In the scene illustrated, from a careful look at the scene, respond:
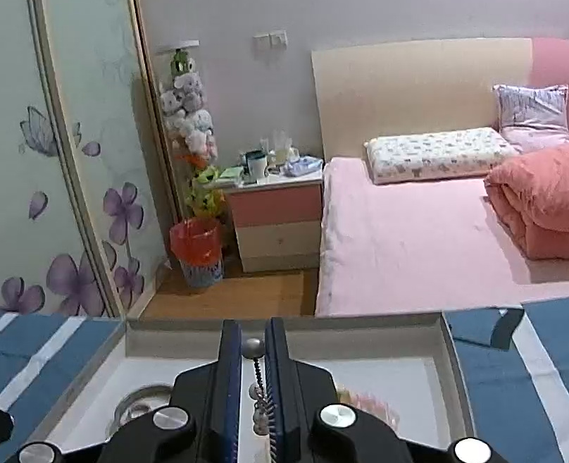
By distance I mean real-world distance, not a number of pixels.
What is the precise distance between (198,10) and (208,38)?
0.169 metres

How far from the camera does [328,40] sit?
2.052 meters

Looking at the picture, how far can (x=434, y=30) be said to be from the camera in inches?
77.11

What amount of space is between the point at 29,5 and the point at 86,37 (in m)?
0.377

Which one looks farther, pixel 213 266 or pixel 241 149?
pixel 241 149

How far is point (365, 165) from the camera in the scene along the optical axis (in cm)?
204.4

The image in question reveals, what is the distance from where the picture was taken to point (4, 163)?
118.7 centimetres

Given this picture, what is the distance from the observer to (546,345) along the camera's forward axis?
35.2 cm

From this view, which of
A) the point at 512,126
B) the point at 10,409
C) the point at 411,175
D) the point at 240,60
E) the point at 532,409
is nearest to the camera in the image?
the point at 532,409

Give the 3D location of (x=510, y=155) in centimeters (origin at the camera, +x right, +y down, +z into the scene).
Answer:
(96.2, -31.4, 164.5)

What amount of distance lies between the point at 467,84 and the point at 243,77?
1.160m

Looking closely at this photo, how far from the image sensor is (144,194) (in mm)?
2126

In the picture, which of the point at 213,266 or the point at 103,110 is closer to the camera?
the point at 103,110

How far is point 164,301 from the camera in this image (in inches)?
80.37

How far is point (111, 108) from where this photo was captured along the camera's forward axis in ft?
6.059

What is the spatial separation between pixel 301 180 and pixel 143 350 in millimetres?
1610

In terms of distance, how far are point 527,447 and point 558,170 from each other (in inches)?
40.76

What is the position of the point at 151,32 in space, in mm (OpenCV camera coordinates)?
(-712, -1088, 2125)

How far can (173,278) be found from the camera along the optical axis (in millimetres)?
2272

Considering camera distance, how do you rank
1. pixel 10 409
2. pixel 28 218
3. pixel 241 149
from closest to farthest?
1. pixel 10 409
2. pixel 28 218
3. pixel 241 149

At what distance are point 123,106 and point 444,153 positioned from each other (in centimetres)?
150.4

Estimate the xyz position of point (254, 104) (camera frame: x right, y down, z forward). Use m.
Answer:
(-0.152, -0.666, 2.220)

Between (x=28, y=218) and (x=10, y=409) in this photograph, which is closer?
(x=10, y=409)
